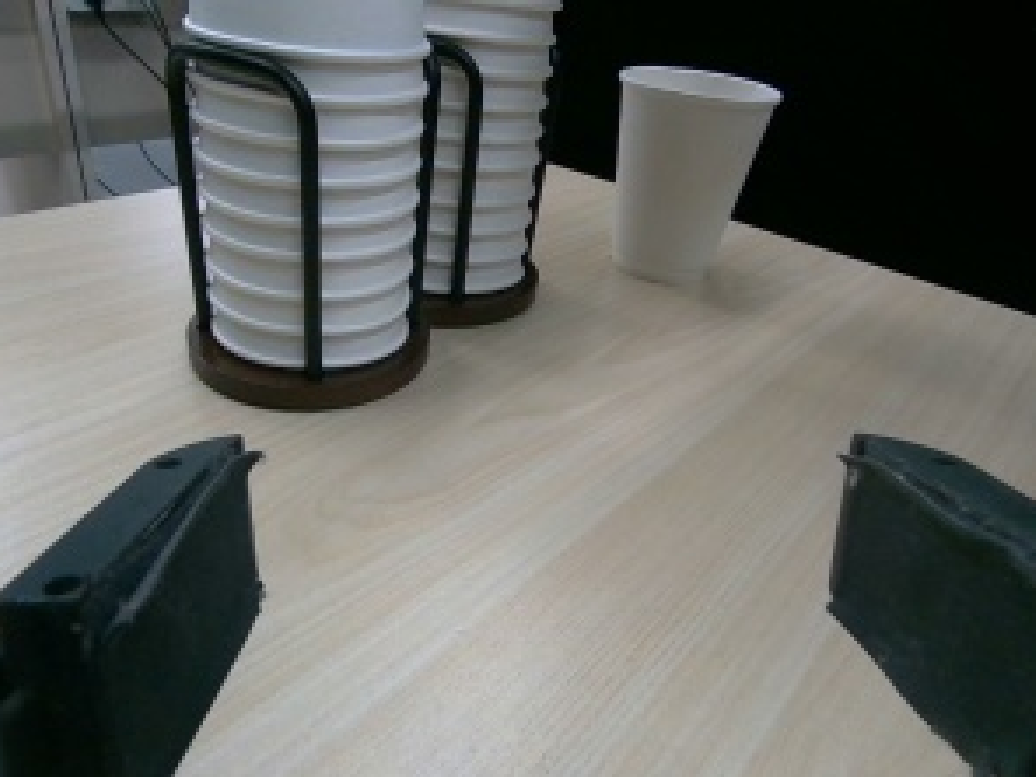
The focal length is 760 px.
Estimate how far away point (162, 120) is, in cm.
111.8
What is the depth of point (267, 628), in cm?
20.8
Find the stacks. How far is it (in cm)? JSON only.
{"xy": [260, 204], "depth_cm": 25.3}
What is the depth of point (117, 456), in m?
0.261
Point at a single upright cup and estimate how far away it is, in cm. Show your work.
Pixel: (691, 166)
Edges: (691, 286), (702, 72)
Size in pixels = sqrt((702 - 691)^2 + (286 - 72)^2) = 214 px
Actual size ≈ 11.9 cm
Distance from the camera = focal length * actual size / size in pixels = 760 * 11.9 / 214 = 42.3 cm
